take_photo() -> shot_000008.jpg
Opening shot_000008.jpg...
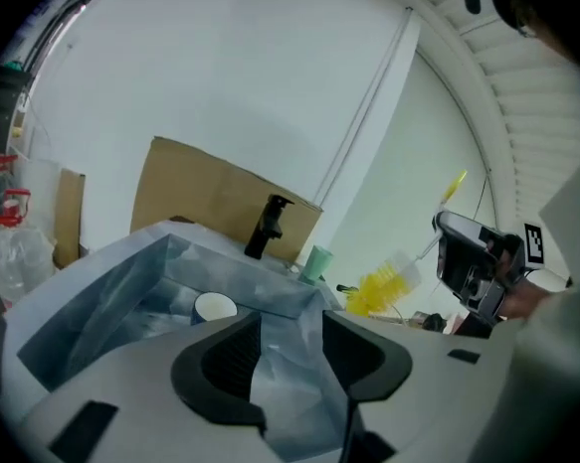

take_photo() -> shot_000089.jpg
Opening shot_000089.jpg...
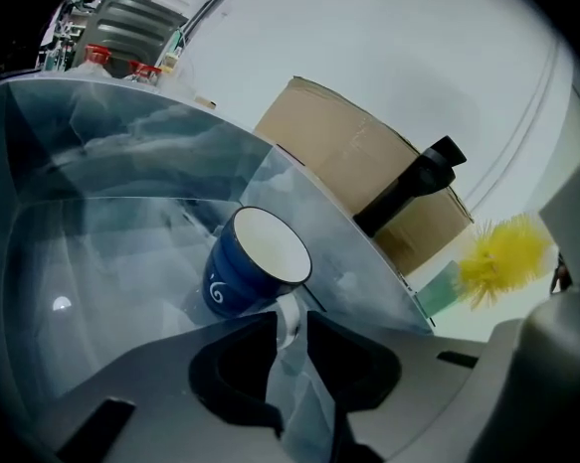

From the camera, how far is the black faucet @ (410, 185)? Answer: 0.186 m
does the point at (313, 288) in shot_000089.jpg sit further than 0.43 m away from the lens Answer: no
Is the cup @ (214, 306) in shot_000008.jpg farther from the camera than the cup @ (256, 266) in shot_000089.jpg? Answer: yes
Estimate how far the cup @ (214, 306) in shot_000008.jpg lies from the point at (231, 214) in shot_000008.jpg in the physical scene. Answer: 0.291 m
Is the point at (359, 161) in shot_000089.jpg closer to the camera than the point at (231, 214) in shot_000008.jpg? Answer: yes
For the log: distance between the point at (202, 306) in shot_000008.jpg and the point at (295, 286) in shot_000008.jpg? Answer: 0.238 m
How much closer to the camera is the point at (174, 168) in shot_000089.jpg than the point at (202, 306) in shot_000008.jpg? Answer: 0.049 m
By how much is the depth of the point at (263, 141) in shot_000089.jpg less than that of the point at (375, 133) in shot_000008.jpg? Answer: 0.230 m
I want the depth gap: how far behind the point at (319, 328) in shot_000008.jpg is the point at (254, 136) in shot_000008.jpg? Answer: 0.101 m
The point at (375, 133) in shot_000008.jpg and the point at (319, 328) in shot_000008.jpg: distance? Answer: 0.660 m
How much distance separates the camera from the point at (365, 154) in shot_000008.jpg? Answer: 0.474 m
